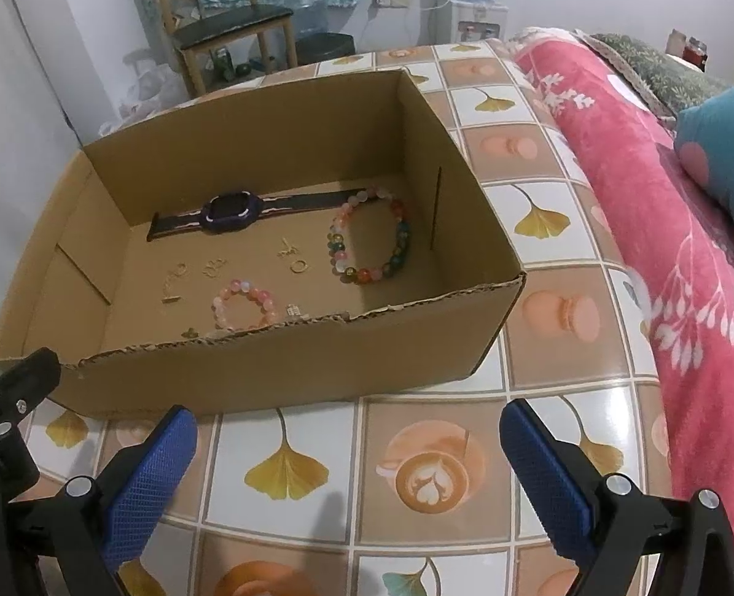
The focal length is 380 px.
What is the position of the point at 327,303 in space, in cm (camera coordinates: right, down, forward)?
(-2.9, 0.4, 27.7)

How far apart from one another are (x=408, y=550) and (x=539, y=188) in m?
0.313

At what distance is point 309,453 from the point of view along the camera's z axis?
0.220 meters

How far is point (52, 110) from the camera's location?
101.4 centimetres

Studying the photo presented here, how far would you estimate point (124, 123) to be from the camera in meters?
1.136

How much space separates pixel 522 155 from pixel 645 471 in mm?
305

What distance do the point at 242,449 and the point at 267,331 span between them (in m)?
0.122

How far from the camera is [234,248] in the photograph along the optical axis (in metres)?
0.312

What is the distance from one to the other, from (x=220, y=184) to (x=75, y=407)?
0.768ft

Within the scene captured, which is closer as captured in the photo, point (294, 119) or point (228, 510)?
point (228, 510)

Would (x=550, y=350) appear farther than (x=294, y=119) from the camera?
No

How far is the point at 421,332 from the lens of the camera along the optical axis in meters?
0.168

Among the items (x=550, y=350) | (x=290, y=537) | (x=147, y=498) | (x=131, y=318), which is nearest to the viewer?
(x=147, y=498)

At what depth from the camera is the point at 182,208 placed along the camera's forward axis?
338 mm

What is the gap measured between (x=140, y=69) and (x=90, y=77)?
318mm

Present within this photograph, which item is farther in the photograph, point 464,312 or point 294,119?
point 294,119

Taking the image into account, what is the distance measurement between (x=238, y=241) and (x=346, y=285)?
0.357ft

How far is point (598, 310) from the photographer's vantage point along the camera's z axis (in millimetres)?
246

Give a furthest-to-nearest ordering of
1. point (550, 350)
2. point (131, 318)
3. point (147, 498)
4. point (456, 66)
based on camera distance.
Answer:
point (456, 66) > point (131, 318) > point (550, 350) > point (147, 498)

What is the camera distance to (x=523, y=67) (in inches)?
19.87

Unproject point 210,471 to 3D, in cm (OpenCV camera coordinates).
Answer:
(-10.1, 11.4, 21.3)

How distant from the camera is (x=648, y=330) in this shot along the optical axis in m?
0.264

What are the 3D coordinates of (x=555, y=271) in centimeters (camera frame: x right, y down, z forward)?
(14.8, -2.1, 26.9)
